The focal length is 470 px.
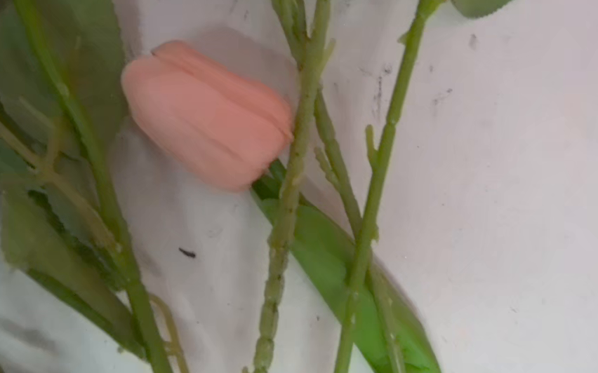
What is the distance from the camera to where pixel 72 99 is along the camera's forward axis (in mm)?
145

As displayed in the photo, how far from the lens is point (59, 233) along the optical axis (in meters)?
0.136

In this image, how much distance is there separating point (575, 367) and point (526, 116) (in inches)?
4.32

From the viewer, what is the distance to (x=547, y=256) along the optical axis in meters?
0.194

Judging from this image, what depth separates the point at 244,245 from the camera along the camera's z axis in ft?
0.551

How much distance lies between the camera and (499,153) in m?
0.196

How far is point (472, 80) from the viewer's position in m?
0.198

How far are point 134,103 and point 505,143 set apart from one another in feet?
0.474

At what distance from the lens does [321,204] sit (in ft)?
0.563

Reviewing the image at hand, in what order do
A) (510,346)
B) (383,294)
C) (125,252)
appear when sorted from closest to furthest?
1. (125,252)
2. (383,294)
3. (510,346)

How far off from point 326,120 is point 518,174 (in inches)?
3.63

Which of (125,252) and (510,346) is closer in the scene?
(125,252)

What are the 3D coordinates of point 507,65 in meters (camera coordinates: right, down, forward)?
(0.094, -0.051, 0.203)

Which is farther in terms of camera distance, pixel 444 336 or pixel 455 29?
pixel 455 29

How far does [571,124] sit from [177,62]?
0.174 metres

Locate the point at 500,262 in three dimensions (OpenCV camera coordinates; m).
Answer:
(0.087, 0.031, 0.189)

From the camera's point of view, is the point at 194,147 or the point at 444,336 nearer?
the point at 194,147

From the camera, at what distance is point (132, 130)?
0.544 feet

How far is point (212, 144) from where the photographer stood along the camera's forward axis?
0.143 m

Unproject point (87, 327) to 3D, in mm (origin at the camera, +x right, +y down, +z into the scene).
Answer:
(-62, 41, 155)

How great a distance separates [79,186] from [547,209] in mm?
179

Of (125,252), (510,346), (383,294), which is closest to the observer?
(125,252)

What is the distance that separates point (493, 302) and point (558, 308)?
0.116ft
